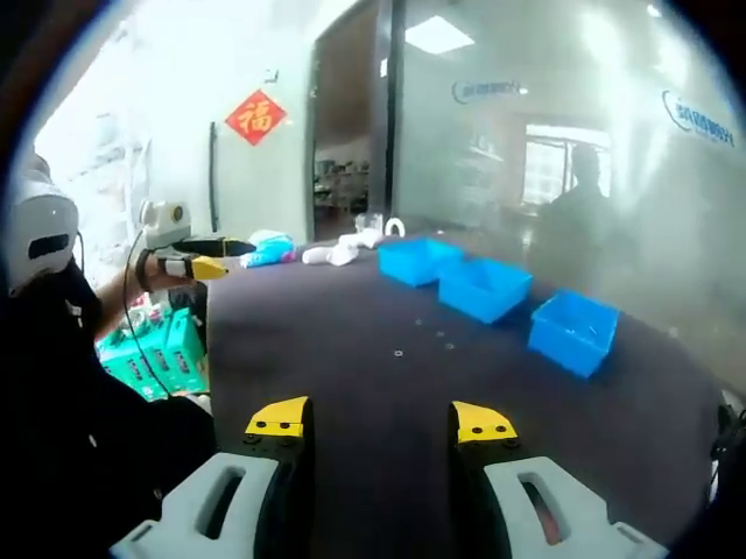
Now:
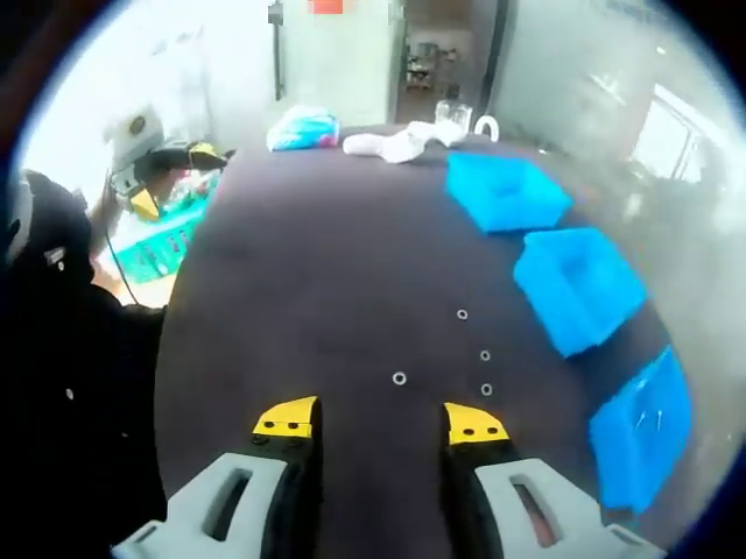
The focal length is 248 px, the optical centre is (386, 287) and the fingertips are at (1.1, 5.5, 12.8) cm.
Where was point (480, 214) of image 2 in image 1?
[408, 277]
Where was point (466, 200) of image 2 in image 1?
[396, 272]
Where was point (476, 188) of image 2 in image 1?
[400, 261]
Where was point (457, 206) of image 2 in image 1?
[391, 279]
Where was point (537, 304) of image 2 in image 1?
[462, 306]
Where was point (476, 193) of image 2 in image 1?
[401, 265]
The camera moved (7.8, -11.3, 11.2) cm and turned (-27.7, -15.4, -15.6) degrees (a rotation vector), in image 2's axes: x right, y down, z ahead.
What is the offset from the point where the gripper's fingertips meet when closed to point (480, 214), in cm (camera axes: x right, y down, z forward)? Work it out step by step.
Same point in image 1: (408, 277)
Lens distortion: too large to triangulate
Depth ~ 27.4 cm
Right of the camera ~ 11.3 cm
Down from the camera ~ -8.7 cm
Offset = (right, down, depth) - fingertips = (11.3, -8.7, 27.4) - (1.1, 5.5, 12.8) = (10.2, -14.2, 14.6) cm
Between the fingers? no
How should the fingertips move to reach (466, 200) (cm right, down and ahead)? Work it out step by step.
Same point in image 1: (396, 272)
Lens distortion: too large to triangulate
Depth ~ 29.4 cm
Right of the camera ~ 10.3 cm
Down from the camera ~ -11.2 cm
Offset = (right, down, depth) - fingertips = (10.3, -11.2, 29.4) - (1.1, 5.5, 12.8) = (9.2, -16.7, 16.6) cm
Between the fingers? no
